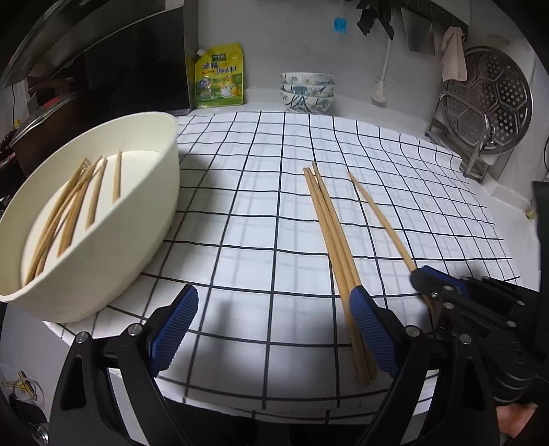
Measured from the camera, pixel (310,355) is 12 cm away.
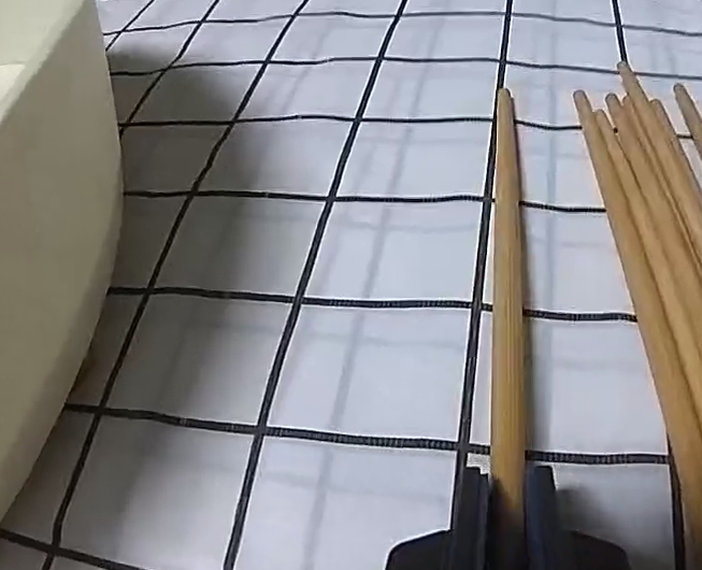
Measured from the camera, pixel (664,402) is 14 cm away.
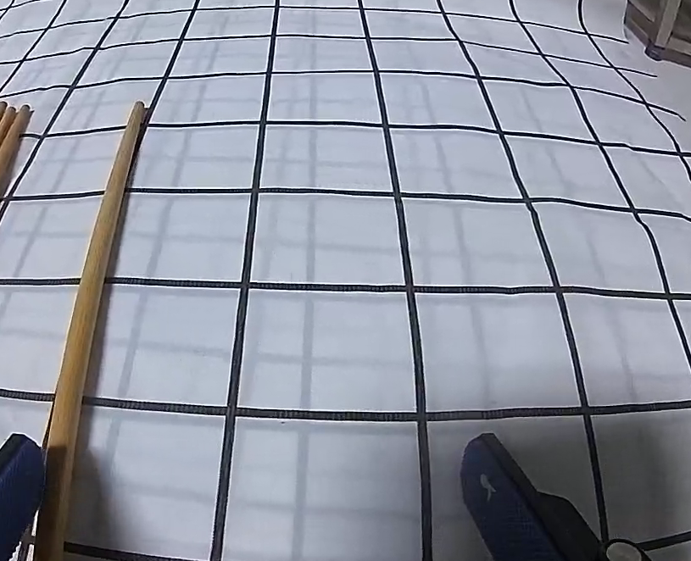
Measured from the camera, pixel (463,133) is 20 cm away.
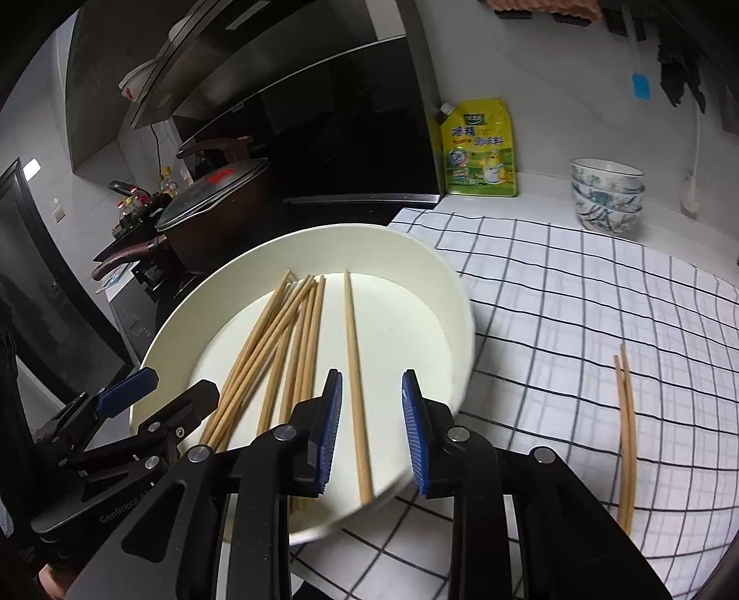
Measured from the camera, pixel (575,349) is 20 cm away.
